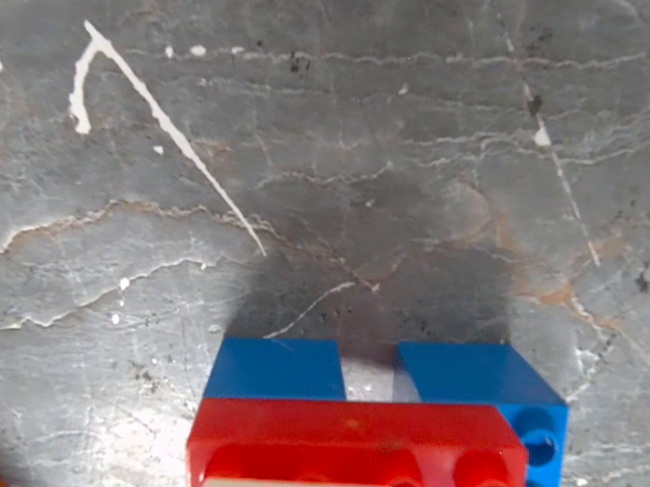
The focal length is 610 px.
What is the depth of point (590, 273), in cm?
16.1
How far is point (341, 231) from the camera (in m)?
0.158
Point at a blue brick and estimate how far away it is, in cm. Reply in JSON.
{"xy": [259, 369], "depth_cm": 14.8}
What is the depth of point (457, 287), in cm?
16.2
